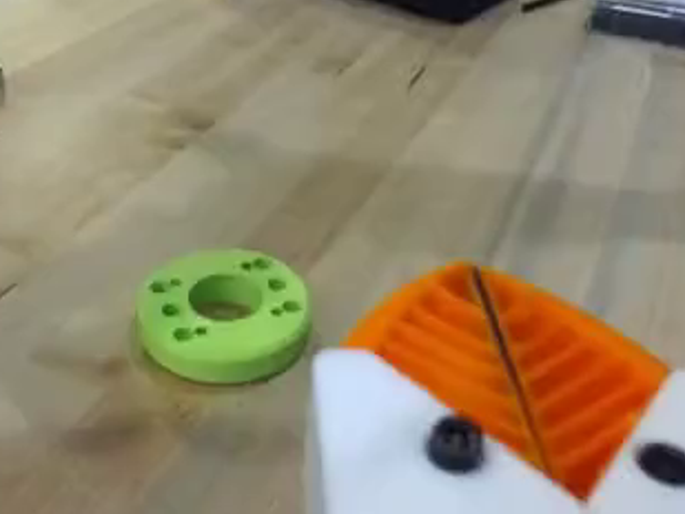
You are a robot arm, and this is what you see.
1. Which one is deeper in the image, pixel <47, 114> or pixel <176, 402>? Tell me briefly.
It's pixel <47, 114>.
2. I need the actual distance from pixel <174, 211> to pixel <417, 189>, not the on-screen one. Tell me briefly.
Somewhere around 16.4 cm.
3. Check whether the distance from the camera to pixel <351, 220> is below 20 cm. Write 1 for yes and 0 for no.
0
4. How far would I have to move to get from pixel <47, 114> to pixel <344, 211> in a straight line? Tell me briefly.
About 24.4 cm, straight-line.
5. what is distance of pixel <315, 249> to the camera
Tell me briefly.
The camera is 48.3 cm from pixel <315, 249>.
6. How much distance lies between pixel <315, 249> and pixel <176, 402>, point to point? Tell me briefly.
I'd say 14.5 cm.
